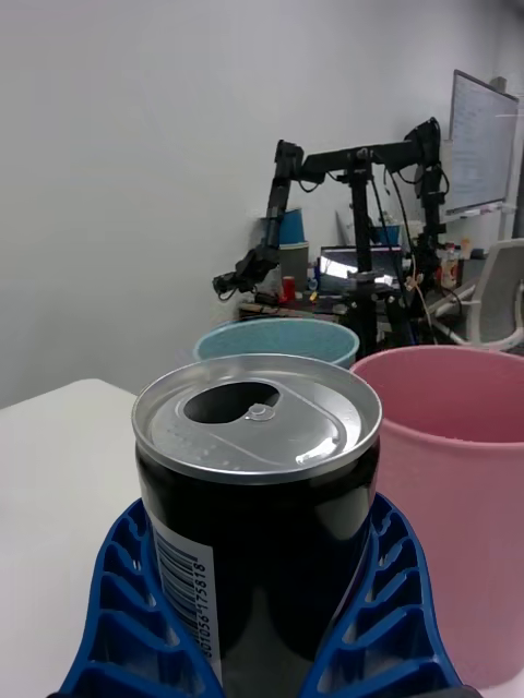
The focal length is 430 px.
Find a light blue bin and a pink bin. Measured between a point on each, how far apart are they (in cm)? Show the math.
Light blue bin: at (322, 340), depth ≈ 48.2 cm
Pink bin: at (474, 464), depth ≈ 24.7 cm
Gap across the image ≈ 9.4 cm
Depth gap = 48.2 - 24.7 = 23.5 cm
Distance = sqrt(gap across the image^2 + depth gap^2) = sqrt(9.4^2 + 23.5^2) = 25.3 cm
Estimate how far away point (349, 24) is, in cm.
234.4
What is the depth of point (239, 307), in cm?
201.3
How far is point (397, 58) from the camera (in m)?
2.79
